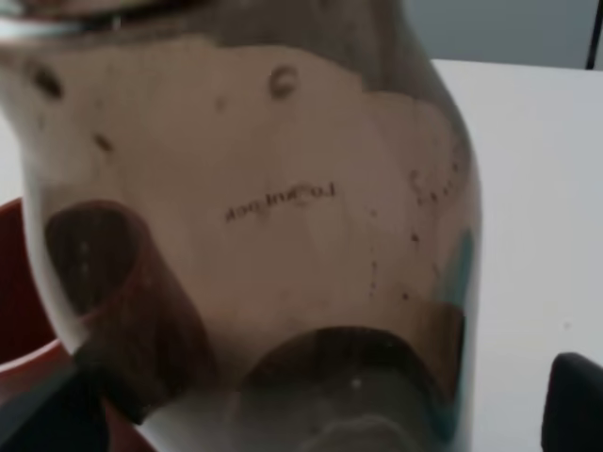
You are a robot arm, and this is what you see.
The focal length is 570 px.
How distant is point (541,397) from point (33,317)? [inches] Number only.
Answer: 7.9
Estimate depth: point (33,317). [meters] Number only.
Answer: 0.233
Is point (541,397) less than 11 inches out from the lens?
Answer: Yes
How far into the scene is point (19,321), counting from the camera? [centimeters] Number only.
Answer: 22.8
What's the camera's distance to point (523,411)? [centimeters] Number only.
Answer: 21.8
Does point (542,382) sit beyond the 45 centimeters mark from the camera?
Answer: No
